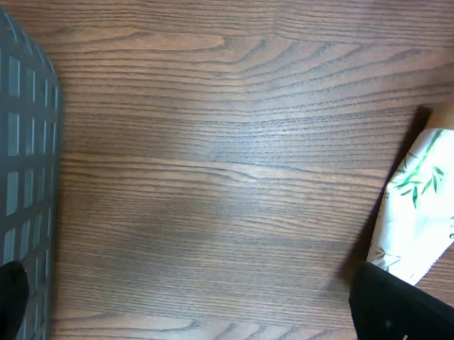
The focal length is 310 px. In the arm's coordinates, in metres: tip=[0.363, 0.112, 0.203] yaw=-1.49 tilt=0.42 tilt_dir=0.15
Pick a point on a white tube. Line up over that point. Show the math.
White tube: at (432, 188)
Going straight down, the gripper lands at: (188, 197)
Gap right in the picture ~ 0.215 m
Gap up in the picture ~ 0.016 m
Picture right, in the arm's axes = (cos(yaw), sin(yaw)) = (cos(-1.49), sin(-1.49)) = (0.081, -0.997)
Picture up, in the arm's axes = (-sin(yaw), cos(yaw)) = (0.997, 0.081)
Move = gap right * picture right + gap up * picture up = 0.215 * (0.081, -0.997) + 0.016 * (0.997, 0.081) = (0.033, -0.213) m
New position = tip + move = (0.363, 0.112) + (0.033, -0.213) = (0.396, -0.101) m
Distance to move = sqrt(0.033**2 + (-0.213)**2) = 0.216 m
Lined up before moving (within 0.02 m)? 0.216 >= 0.02, so no
